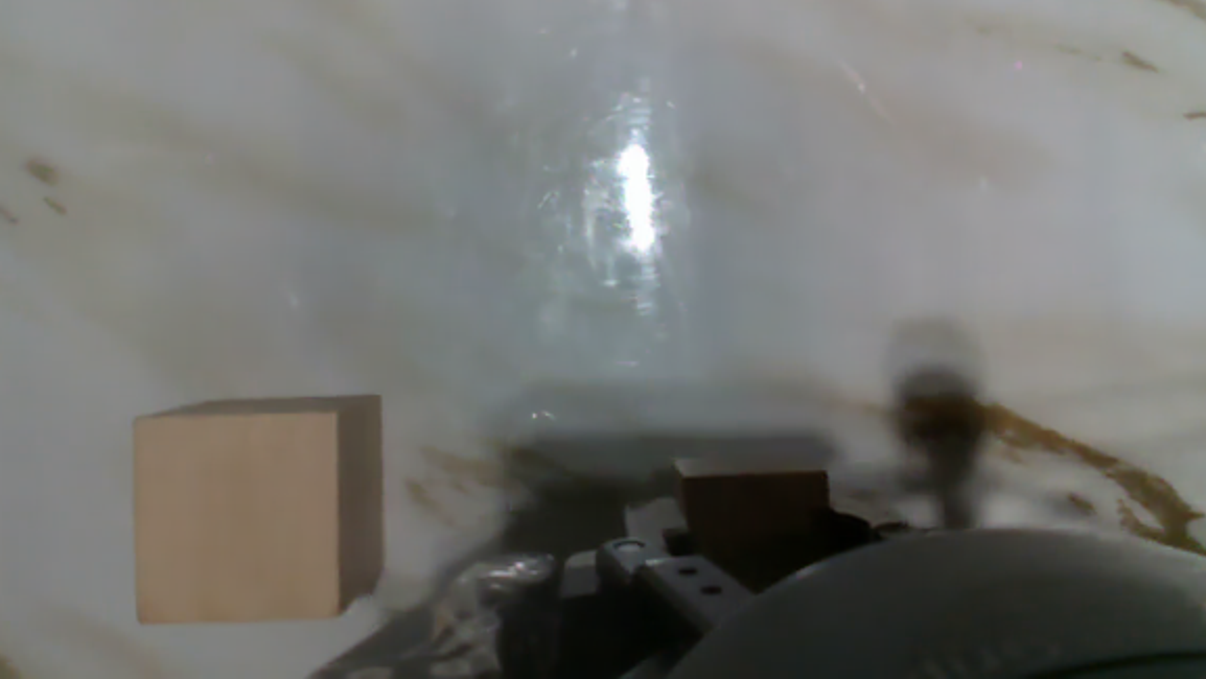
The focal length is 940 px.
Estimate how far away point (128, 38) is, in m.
0.28
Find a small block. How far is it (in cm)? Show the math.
Position in the image: (258, 469)
Edge pixels: (133, 514), (382, 506)
Size in pixels = √((382 − 133)² + (514 − 506)²) = 249 px
Physical size ≈ 6.3 cm
Depth = focal length × physical size ÷ size in pixels = 940 × 6.3 ÷ 249 = 23.8 cm
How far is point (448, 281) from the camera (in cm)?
27.6
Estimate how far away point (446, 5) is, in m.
0.28
